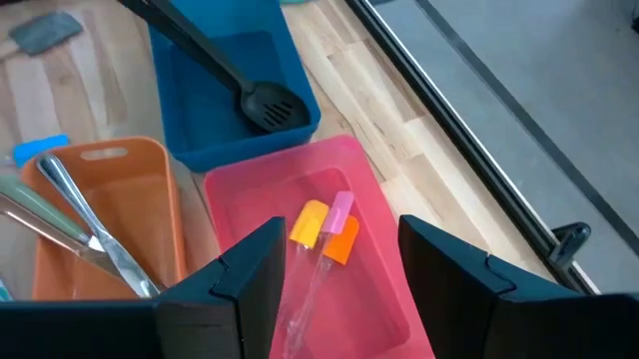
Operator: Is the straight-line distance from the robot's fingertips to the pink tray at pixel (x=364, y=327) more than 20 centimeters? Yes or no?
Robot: Yes
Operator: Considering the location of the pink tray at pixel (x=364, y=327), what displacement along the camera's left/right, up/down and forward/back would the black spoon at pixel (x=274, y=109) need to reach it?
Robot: 11.3 centimeters right, 26.4 centimeters down and 7.2 centimeters back
